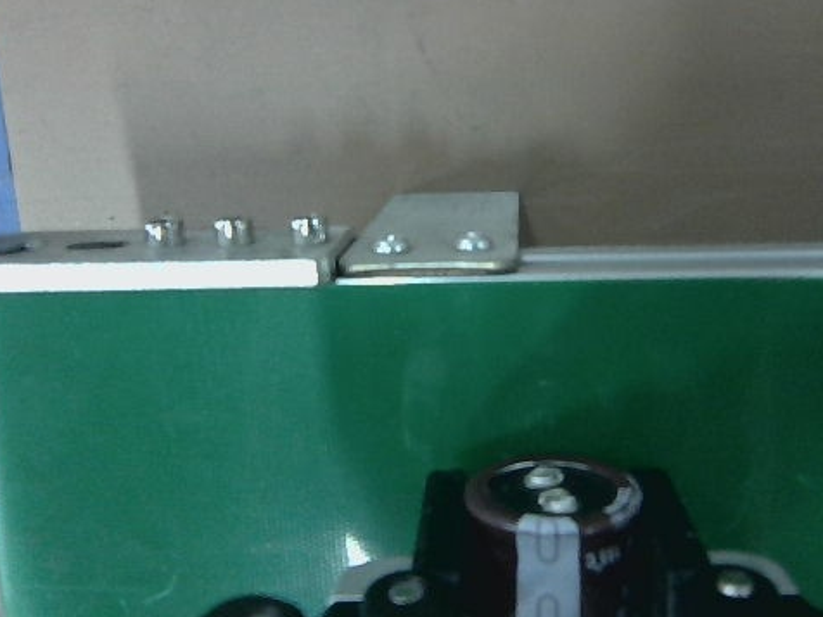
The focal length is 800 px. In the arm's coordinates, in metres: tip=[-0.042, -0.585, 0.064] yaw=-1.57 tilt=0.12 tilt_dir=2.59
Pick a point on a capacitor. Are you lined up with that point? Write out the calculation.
Capacitor: pixel (548, 576)
Spot straight below the gripper: (543, 519)
Offset right in the image ≈ 0.000 m
Offset up in the image ≈ 0.010 m (as if seen from straight overhead; perspective puts the point's pixel below the landing spot)
Image right, in the arm's axes = (cos(yaw), sin(yaw)) = (cos(-1.57), sin(-1.57)) = (0.001, -1.000)
Image up, in the arm's axes = (-sin(yaw), cos(yaw)) = (1.000, 0.001)
Move = offset right × image right + offset up × image up = 0.000 × (0.001, -1.000) + 0.010 × (1.000, 0.001) = (0.010, 0.000) m
Goal = tip + move = (-0.042, -0.585) + (0.010, 0.000) = (-0.032, -0.585) m
Length of the move = √(0.010² + 0.000²) = 0.010 m
Lined up (within 0.02 m)? 0.010 < 0.02, so yes
